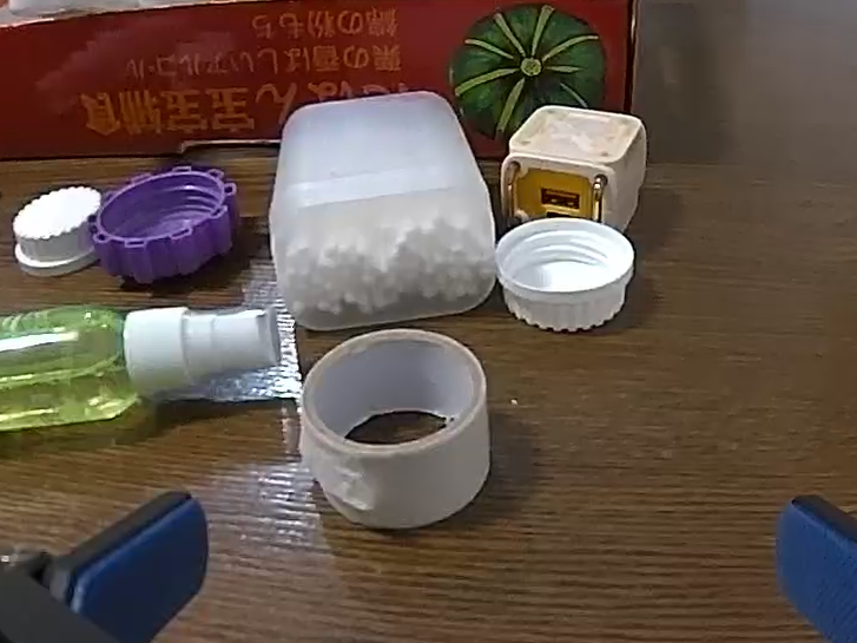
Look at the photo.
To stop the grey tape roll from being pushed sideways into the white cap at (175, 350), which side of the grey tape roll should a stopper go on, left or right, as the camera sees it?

left

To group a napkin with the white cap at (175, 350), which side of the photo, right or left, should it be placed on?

left

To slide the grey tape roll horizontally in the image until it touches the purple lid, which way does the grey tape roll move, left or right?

left

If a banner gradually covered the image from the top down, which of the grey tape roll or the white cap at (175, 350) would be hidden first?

the white cap

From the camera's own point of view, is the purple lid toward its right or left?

left

